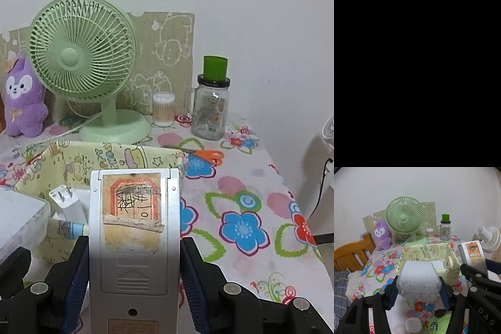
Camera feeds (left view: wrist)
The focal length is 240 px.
So how far away from us is the white charger plug at [68, 205] in this picture?
(1) 52.1 cm
(2) 96.8 cm
(3) 28.0 cm
(4) 180.2 cm
Answer: 3
Distance from camera to the grey remote control at [133, 259]: does it exceed 4 cm?
(1) No
(2) Yes
Answer: 2
What's the 3D distance the spot at [59, 9] to the white charger plug at [68, 205]?
(1) 84.5 cm
(2) 32.6 cm
(3) 20.2 cm
(4) 52.5 cm
Answer: 2
Under 20 cm from the camera, the spot at [167, 95]?
(1) No
(2) Yes
Answer: 1
How far is the grey remote control at [133, 259] away from the spot at [280, 154]?
(1) 348.7 cm
(2) 78.0 cm
(3) 737.4 cm
(4) 164.9 cm
Answer: 2
